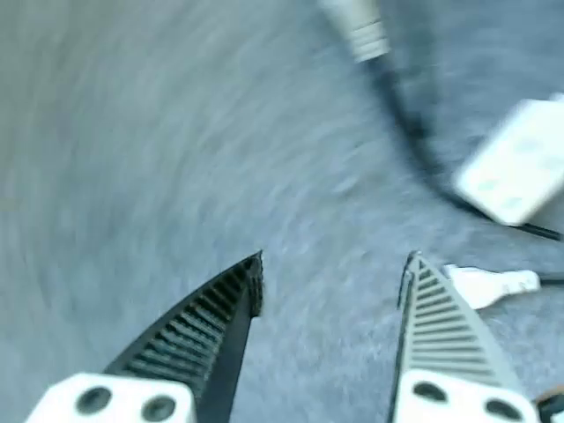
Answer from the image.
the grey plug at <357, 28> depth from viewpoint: 0.191 metres
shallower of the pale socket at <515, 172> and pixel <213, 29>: the pale socket at <515, 172>
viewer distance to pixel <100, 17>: 0.229 metres
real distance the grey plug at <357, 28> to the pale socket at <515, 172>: 0.097 metres
